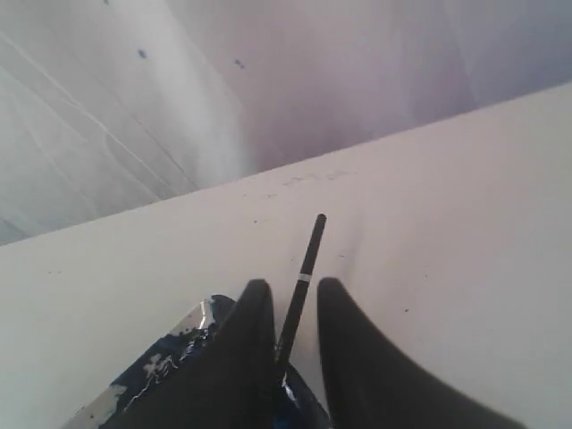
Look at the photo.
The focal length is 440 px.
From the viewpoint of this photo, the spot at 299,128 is 55.4 centimeters away.
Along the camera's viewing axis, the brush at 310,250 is 36.0 centimeters out.
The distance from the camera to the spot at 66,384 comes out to 43.8 centimeters.
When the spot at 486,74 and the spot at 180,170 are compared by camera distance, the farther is the spot at 180,170.
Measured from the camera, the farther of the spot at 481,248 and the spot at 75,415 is the spot at 75,415.
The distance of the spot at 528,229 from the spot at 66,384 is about 43.9 centimeters.
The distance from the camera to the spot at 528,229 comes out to 32.0 centimeters.
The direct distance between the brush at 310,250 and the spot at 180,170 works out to 35.6 centimeters.
